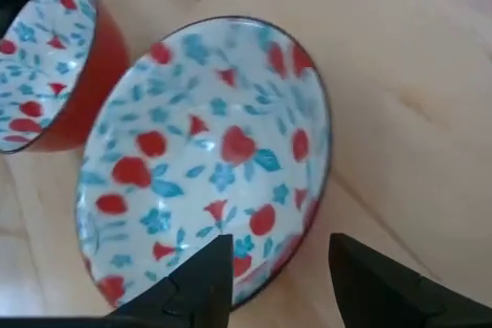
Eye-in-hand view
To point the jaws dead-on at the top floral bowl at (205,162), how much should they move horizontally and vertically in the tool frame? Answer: 3.6 cm left, then 0.9 cm up
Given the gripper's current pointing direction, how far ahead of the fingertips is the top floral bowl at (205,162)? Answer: roughly 7.7 cm
